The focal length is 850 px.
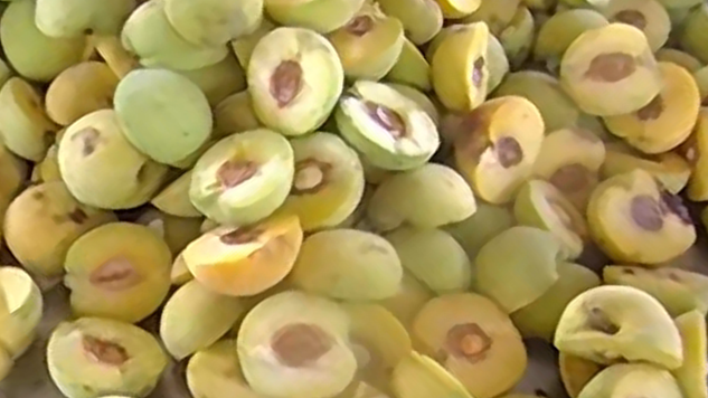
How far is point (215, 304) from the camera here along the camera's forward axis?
1.490 ft

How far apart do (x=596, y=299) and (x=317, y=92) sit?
18.4cm

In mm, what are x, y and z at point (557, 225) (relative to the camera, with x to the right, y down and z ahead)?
(123, 16, 514)

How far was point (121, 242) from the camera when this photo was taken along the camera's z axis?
493 millimetres

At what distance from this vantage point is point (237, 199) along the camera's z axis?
0.448 m

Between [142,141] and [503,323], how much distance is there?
224 millimetres

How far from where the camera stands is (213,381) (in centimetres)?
43.2

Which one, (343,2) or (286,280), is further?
(343,2)

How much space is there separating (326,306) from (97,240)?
0.482 feet

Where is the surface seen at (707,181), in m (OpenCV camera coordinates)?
(0.230, -0.011, 0.553)

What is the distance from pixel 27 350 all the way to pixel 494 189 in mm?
289

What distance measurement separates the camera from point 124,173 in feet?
1.590

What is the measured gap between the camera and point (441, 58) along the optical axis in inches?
21.16

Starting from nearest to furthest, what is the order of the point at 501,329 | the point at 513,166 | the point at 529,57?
the point at 501,329
the point at 513,166
the point at 529,57

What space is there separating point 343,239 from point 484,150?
4.48 inches

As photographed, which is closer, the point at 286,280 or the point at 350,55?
the point at 286,280

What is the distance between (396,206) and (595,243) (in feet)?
0.431

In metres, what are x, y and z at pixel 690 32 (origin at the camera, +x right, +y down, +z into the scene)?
(0.270, -0.133, 0.682)

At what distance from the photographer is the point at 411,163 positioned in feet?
1.581

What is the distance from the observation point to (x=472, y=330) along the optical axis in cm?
45.8

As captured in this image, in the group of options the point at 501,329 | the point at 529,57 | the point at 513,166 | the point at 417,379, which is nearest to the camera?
the point at 417,379

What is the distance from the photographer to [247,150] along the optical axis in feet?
1.546

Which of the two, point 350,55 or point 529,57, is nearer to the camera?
point 350,55
